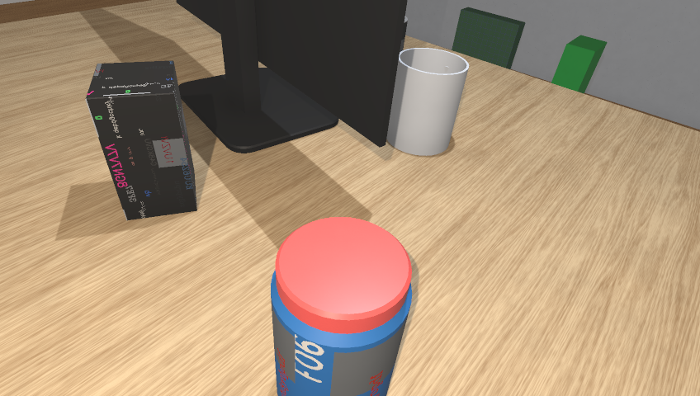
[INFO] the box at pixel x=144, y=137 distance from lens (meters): 0.374
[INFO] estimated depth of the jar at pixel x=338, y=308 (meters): 0.199
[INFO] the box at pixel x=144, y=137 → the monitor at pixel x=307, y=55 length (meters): 0.193
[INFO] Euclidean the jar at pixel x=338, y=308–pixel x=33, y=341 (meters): 0.265
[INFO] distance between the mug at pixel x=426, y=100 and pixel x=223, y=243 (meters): 0.288
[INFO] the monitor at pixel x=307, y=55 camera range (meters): 0.464
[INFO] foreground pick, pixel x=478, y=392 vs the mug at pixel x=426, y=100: pixel x=478, y=392
